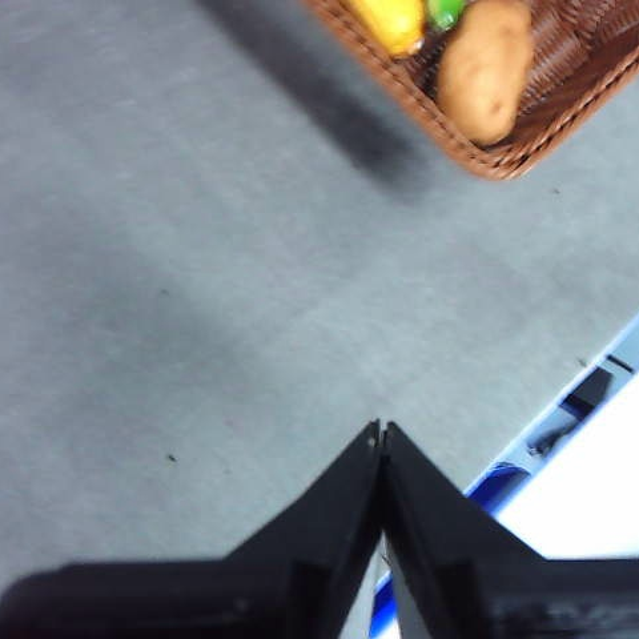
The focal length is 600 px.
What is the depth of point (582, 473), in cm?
45.6
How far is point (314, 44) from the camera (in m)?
0.560
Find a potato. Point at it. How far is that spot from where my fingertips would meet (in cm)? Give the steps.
Where the fingertips would meet: at (380, 442), depth ≈ 13.3 cm
Potato: at (485, 63), depth ≈ 43.9 cm
Forward = object depth - fingertip depth = 43.9 - 13.3 = 30.6 cm
Right of the fingertips ≈ 7.5 cm
Down from the fingertips ≈ -21.3 cm
Straight-line distance = sqrt(forward^2 + right^2 + down^2) = sqrt(30.6^2 + 7.5^2 + (-21.3)^2) = 38.0 cm
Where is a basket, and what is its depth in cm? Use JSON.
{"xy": [594, 45], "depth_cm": 53.6}
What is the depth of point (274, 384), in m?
0.439
